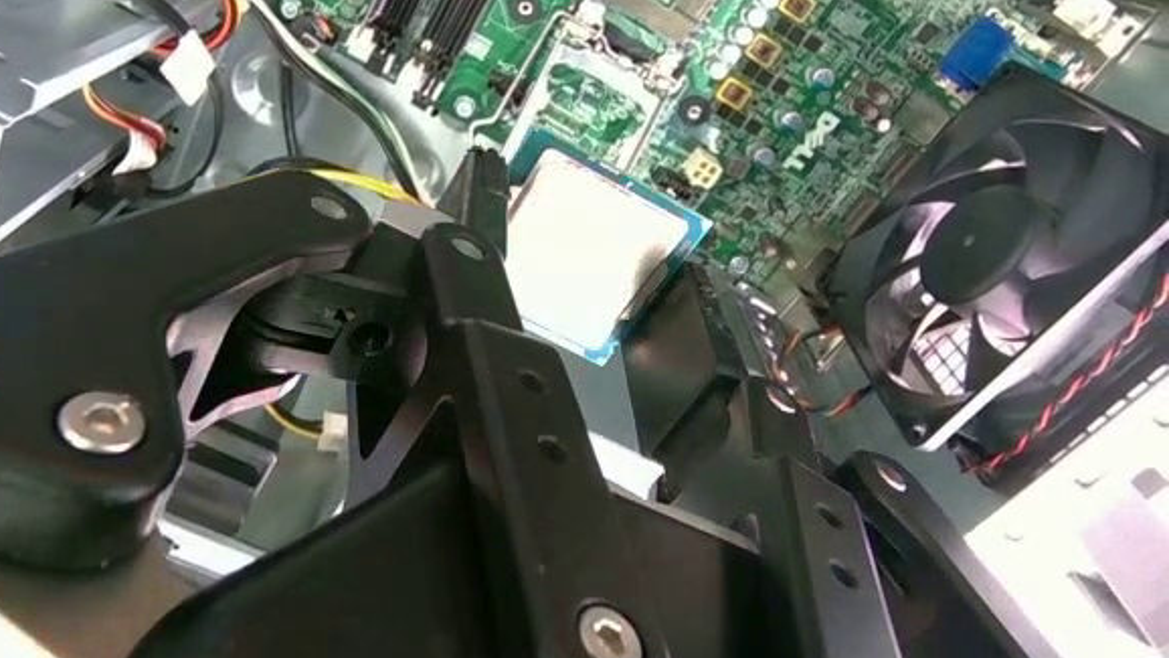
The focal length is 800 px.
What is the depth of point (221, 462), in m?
0.22
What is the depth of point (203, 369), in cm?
9.3
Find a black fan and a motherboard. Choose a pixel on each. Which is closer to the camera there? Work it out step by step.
Black fan: at (1010, 260), depth ≈ 21.1 cm
Motherboard: at (745, 13), depth ≈ 28.6 cm
Depths: 21.1 < 28.6
Closer to the camera: black fan
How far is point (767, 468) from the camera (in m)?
0.10
